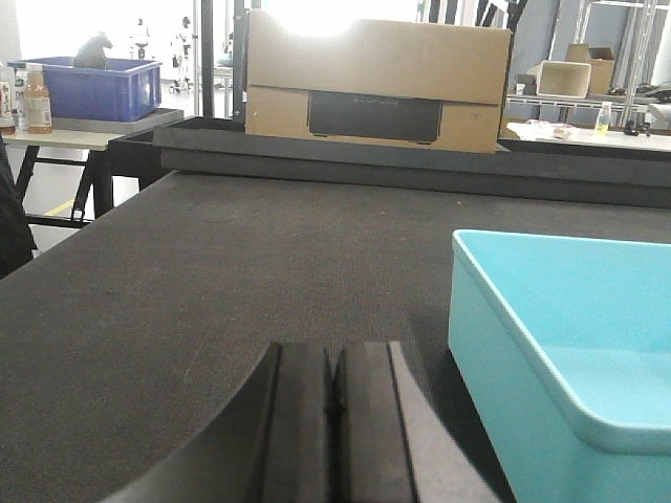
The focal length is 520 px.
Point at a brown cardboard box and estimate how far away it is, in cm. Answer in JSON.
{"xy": [385, 68], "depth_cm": 92.0}
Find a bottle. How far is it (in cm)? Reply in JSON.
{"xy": [38, 102], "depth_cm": 135.5}
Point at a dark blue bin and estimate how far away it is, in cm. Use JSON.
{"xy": [122, 93], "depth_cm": 142.1}
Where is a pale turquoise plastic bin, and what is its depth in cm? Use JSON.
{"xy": [560, 337], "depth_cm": 45.8}
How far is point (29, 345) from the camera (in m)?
0.416
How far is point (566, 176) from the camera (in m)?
0.948
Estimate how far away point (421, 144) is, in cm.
96.2
